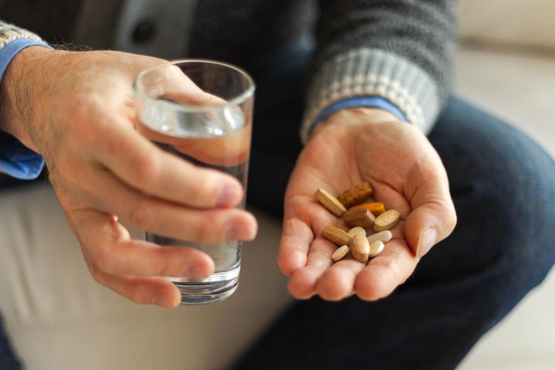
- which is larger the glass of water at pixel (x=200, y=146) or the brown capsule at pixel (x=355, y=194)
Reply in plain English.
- Going with the glass of water.
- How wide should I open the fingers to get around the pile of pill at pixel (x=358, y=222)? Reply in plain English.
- Looks like 5.0 centimetres.
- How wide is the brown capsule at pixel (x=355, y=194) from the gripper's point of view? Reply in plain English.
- Somewhere near 1.1 centimetres.
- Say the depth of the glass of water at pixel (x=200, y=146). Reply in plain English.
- I'd estimate 43.5 centimetres.
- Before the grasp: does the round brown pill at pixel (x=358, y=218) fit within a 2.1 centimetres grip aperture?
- Yes
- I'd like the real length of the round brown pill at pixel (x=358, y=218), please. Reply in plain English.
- I'd say 2.0 centimetres.
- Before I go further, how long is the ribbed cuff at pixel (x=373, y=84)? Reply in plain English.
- 9.1 centimetres end to end.
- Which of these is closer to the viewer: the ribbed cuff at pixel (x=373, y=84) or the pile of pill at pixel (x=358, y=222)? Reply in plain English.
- Closer: the pile of pill
